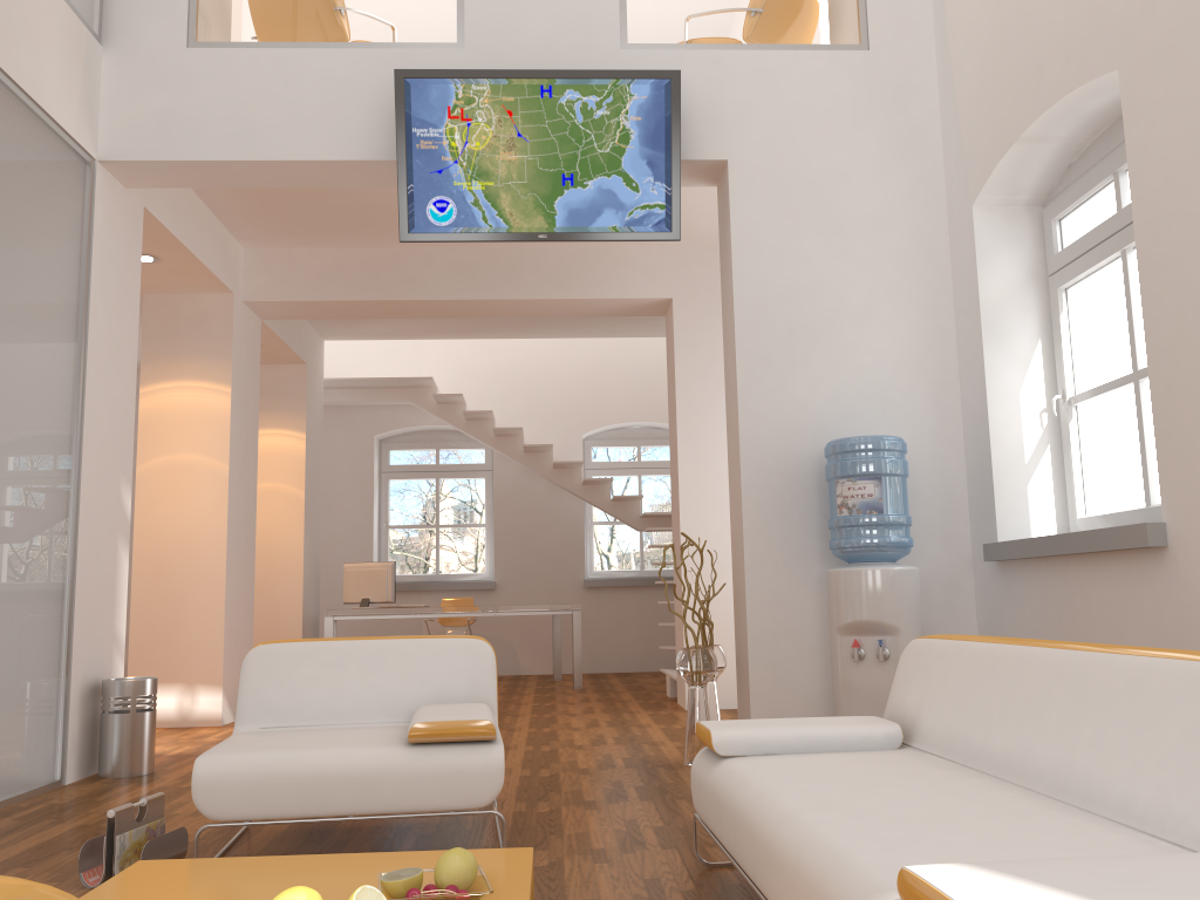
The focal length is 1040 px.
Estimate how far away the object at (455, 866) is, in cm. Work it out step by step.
Edges: (434, 869), (477, 869)
Real span ≈ 9.3 cm
Apparent span = 477 − 434 = 43 px
Depth = focal length × real span ÷ apparent span = 1040 × 9.3 ÷ 43 = 224.9 cm
